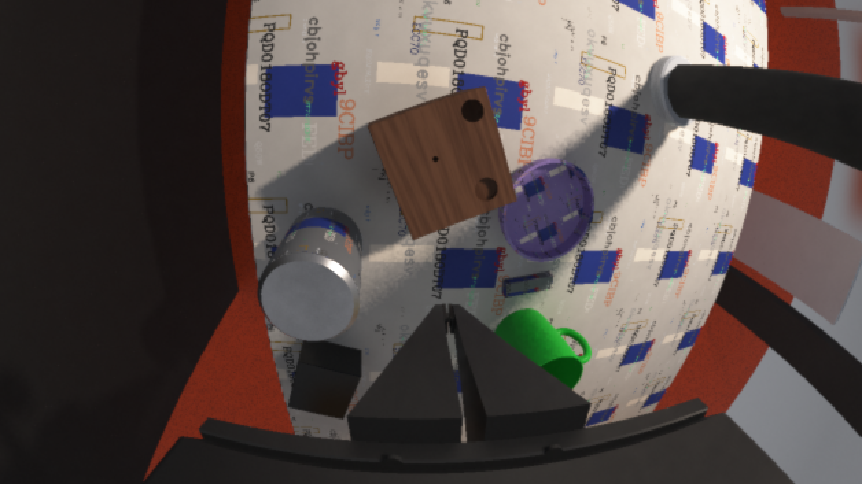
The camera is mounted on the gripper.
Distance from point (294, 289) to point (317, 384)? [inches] Around 6.9 inches
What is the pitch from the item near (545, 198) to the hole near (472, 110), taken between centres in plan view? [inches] Around 5.7 inches
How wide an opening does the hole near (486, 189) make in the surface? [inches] Around 0.7 inches
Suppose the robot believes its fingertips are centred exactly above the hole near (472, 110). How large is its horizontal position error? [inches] Around 4.0 inches
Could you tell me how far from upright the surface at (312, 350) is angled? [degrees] Around 0°
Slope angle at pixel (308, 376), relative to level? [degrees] Around 0°
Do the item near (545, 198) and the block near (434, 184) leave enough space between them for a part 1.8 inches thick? No
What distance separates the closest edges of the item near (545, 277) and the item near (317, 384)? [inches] Around 6.9 inches
